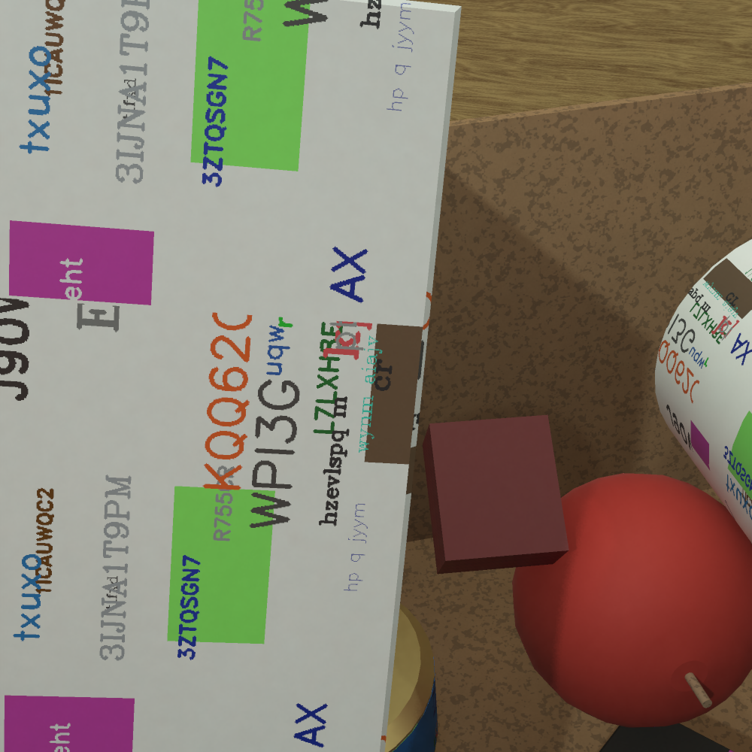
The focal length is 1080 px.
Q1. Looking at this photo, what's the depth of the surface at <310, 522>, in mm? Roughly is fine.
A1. 130

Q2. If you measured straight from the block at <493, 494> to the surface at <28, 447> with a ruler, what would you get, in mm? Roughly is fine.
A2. 167

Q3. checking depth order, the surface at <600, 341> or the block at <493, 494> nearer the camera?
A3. block at <493, 494>

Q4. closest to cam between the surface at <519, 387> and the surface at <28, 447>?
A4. surface at <28, 447>

